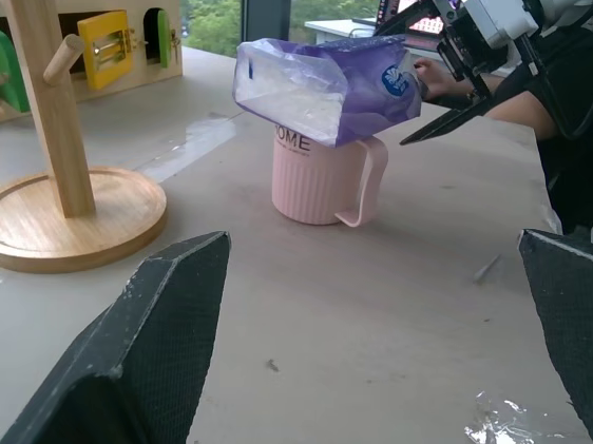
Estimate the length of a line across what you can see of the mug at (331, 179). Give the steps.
True size ≈ 8.5 cm
Opposite edges: (273, 172), (379, 185)
Size in pixels = √((379 - 273)² + (185 - 172)²) = 107 px
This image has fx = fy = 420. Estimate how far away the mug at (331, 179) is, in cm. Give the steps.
Depth = focal length × true size / size in pixels = 420 × 8.5 / 107 = 33.4 cm
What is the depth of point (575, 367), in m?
0.07
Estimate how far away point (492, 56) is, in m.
0.33
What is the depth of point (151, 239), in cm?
29.7
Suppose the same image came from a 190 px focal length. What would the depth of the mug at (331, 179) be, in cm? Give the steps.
Depth = focal length × true size / size in pixels = 190 × 8.5 / 107 = 15.1 cm
